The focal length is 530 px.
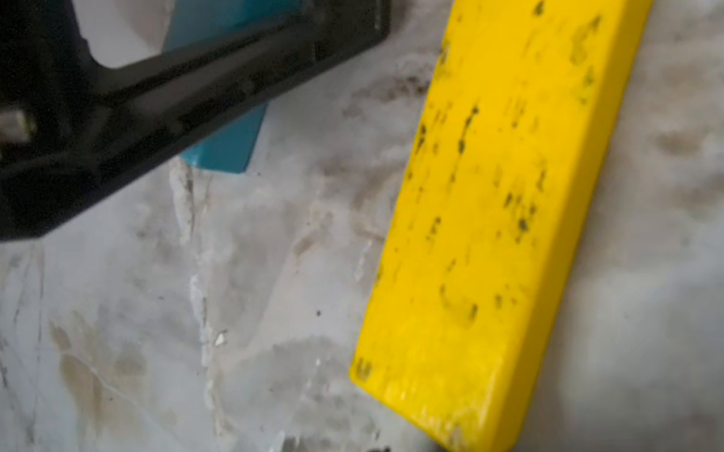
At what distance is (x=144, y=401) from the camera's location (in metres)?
0.17

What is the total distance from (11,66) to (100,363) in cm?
11.5

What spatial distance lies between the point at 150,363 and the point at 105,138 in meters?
0.08

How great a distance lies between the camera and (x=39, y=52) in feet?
0.30

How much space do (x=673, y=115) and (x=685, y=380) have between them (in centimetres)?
3.8

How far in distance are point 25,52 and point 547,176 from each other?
85 mm

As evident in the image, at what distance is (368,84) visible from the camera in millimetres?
119

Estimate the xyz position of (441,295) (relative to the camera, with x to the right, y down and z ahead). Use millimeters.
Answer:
(14, 10, 89)

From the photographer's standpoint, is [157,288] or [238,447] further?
[157,288]

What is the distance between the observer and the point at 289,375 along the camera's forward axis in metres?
0.13

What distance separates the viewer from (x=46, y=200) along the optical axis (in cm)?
10.1

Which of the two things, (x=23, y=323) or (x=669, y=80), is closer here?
(x=669, y=80)

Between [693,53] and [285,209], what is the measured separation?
9.3 cm

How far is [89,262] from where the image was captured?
19.0cm

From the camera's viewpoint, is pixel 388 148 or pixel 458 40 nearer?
pixel 458 40

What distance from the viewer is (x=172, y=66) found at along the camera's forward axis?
11.6 cm

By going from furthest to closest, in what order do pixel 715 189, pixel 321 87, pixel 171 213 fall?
pixel 171 213, pixel 321 87, pixel 715 189

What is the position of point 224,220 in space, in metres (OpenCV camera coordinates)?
(-0.036, -0.002, 0.148)

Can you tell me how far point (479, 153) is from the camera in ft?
0.28

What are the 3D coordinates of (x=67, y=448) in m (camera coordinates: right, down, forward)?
(-0.093, 0.066, 0.192)

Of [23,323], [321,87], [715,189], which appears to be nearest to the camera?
[715,189]

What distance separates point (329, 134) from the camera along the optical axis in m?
0.12

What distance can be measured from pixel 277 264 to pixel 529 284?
0.07 m
